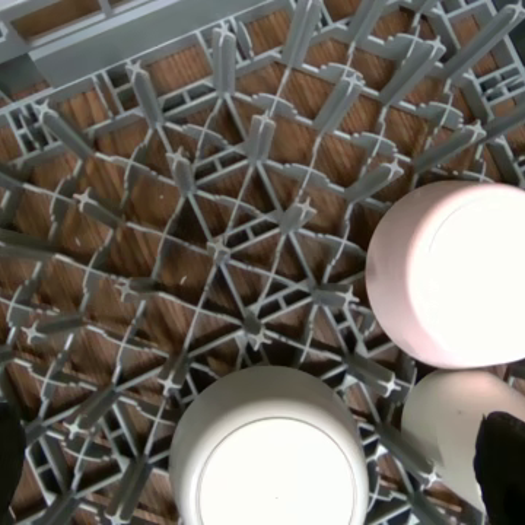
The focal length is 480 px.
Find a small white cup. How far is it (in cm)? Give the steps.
Location: (269, 467)
Opposite edges: (172, 445), (360, 445)
Size in pixels = 360 - 172 = 188 px
True size ≈ 10.2 cm
Distance from the camera = focal length × true size / size in pixels = 480 × 10.2 / 188 = 26.0 cm
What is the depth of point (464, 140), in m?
0.271
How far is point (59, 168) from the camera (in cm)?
33.0
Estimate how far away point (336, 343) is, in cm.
32.9
